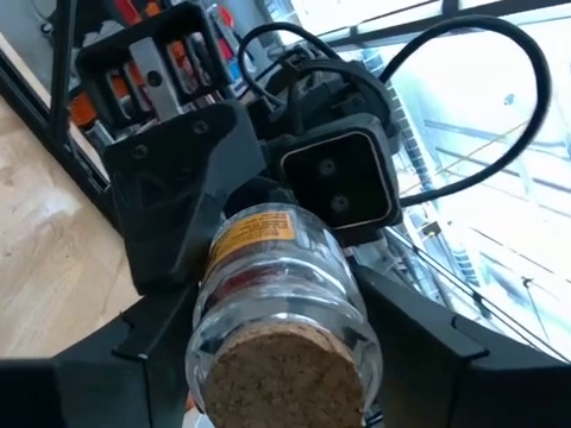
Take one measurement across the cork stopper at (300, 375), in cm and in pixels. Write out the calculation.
Actual size ≈ 2.5 cm
Edge pixels: (208, 375), (357, 375)
Size in the image = 357 − 208 = 149 px
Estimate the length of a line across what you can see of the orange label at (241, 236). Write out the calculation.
Actual size ≈ 2.2 cm
Edge pixels: (212, 247), (291, 220)
Size in the image = √((291 − 212)² + (247 − 220)²) = 83 px
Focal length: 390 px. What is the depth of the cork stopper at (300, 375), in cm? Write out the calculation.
Distance from the camera = focal length × actual size / size in the image = 390 × 2.5 / 149 = 6.5 cm
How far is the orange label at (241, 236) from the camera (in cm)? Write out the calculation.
Distance from the camera = focal length × actual size / size in the image = 390 × 2.2 / 83 = 10.3 cm
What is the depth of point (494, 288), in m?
4.534
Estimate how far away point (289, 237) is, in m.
0.092
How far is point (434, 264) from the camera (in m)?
4.807
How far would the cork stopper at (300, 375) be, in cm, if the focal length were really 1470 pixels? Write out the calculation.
Distance from the camera = focal length × actual size / size in the image = 1470 × 2.5 / 149 = 24.7 cm
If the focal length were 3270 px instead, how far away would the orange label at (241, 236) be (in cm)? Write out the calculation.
Distance from the camera = focal length × actual size / size in the image = 3270 × 2.2 / 83 = 86.7 cm
